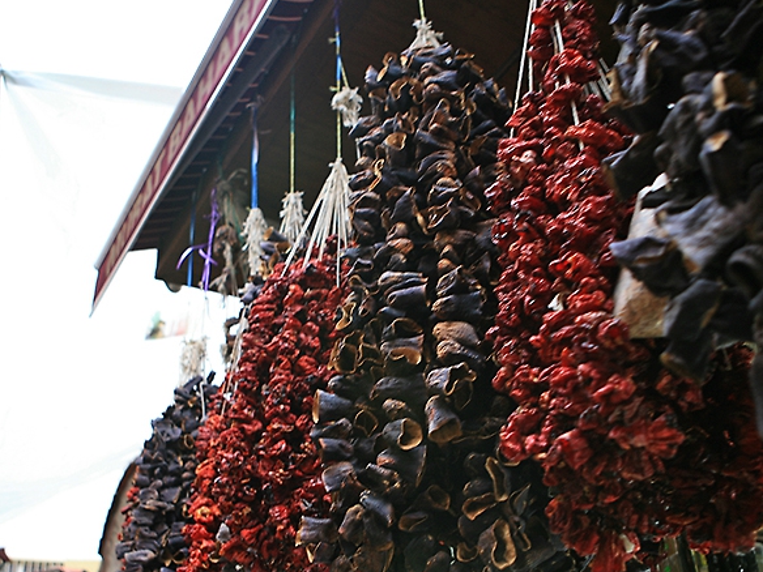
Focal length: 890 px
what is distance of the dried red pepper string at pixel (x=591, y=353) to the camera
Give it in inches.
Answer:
around 45.9 inches
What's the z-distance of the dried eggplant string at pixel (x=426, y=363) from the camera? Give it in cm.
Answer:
around 143.0 centimetres
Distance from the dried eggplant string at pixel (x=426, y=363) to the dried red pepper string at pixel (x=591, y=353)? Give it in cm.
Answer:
around 33.2 centimetres
